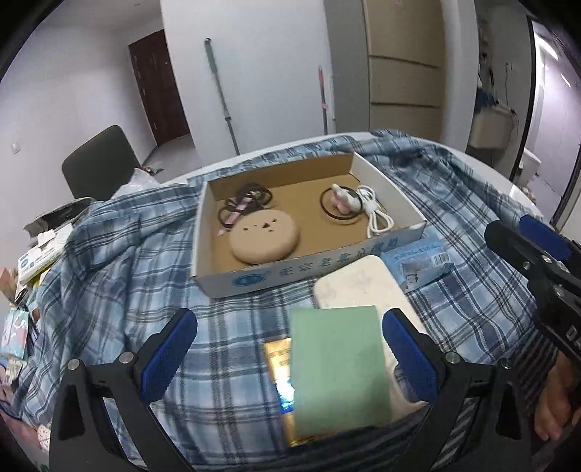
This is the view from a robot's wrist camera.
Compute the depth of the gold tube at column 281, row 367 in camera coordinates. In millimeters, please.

145 millimeters or so.

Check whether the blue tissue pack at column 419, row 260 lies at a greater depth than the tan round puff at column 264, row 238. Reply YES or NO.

NO

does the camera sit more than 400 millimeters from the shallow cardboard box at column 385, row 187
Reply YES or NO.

NO

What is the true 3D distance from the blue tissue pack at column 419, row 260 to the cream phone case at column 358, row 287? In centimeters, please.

Estimated: 6.7 centimeters.

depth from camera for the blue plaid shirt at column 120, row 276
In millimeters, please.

Somewhere near 226 millimeters.

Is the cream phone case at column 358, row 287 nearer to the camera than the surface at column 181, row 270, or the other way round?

The cream phone case at column 358, row 287 sits closer.

